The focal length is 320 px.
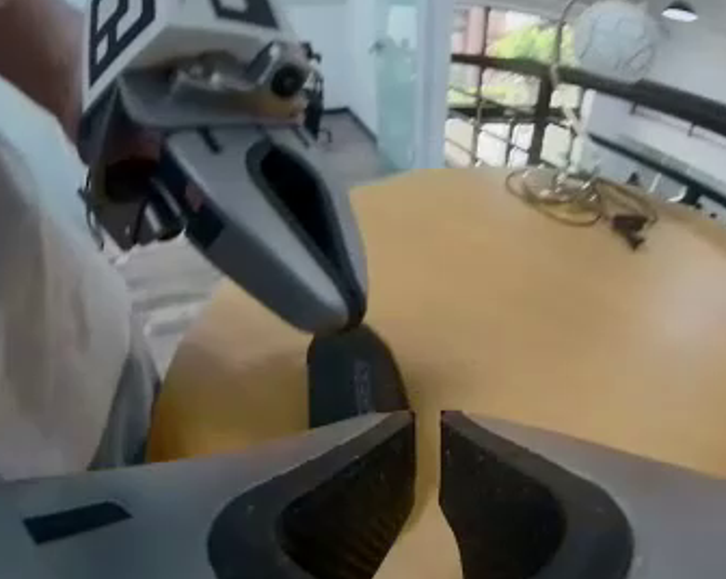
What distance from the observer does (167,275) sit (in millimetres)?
1619

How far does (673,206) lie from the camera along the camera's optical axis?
49.1 centimetres

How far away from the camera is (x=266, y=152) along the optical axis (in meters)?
0.142

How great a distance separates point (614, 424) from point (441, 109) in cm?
191.3

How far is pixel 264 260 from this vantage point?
12.2 cm

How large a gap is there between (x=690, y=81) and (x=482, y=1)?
3.351m

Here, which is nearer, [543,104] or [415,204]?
[415,204]

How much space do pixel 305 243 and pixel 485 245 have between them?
352mm

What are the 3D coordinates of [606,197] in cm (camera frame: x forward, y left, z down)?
(50.4, -46.4, -17.2)

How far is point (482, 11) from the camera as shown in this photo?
2.953 metres

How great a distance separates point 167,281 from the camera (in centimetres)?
157.7

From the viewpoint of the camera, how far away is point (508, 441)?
0.083 metres

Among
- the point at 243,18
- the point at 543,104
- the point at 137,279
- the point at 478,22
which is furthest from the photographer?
the point at 478,22

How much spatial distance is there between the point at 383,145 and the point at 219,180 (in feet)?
8.862

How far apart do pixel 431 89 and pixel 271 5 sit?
1.843m

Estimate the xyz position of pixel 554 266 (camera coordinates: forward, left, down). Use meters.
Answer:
(0.380, -0.249, -0.026)

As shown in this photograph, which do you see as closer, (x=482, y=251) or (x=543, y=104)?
(x=482, y=251)

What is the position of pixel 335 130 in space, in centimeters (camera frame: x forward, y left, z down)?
(336.8, 33.8, -173.3)

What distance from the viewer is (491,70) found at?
1.306 meters

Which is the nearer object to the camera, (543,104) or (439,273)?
(439,273)

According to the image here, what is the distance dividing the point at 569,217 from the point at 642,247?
0.132 m

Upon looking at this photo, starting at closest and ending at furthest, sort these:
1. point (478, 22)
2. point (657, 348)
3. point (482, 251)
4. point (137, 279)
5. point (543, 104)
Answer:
point (657, 348)
point (482, 251)
point (543, 104)
point (137, 279)
point (478, 22)

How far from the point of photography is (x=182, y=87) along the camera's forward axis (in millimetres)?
107
